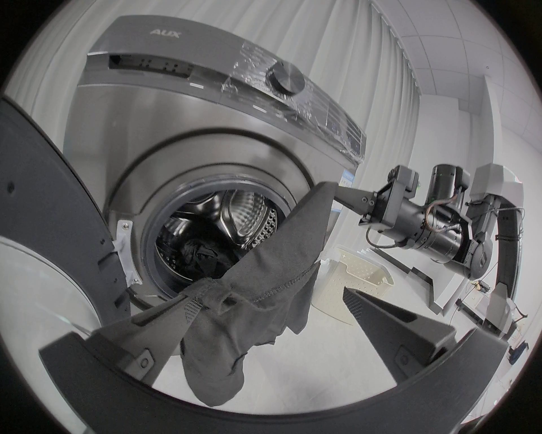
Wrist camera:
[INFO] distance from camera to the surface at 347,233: 53.2 inches.
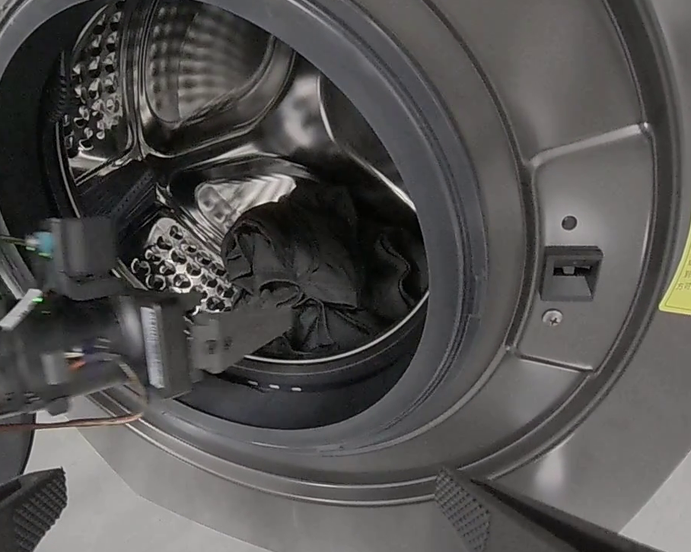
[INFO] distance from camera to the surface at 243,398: 12.3 inches.
